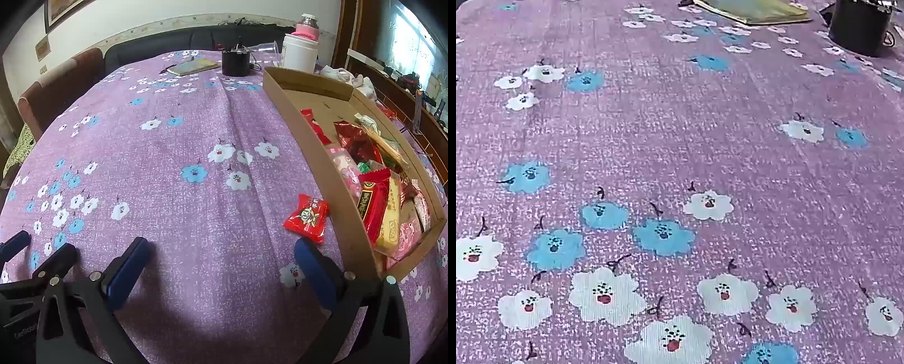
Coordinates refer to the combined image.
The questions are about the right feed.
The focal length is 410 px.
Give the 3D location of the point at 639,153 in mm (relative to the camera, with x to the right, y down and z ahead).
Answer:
(-19, -14, 197)

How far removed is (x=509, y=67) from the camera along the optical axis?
261 millimetres

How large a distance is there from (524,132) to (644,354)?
138 mm

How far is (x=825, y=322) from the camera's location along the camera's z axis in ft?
0.44

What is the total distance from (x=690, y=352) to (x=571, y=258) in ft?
0.18

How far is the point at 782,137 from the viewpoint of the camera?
22.3 cm

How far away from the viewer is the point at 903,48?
425mm

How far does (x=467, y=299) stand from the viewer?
125 mm

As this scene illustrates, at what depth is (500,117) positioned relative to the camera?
0.706 feet

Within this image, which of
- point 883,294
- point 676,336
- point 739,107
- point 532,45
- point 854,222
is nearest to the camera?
point 676,336

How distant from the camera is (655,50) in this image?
299 mm

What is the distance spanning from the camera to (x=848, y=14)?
0.36 metres

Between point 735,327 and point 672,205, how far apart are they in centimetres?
6.0

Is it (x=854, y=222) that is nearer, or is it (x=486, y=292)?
(x=486, y=292)

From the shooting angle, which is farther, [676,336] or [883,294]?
[883,294]

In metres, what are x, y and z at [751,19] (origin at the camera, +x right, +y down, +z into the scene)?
(0.073, -0.165, 0.385)

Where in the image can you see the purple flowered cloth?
(608, 121)

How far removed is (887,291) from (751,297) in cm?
6.1
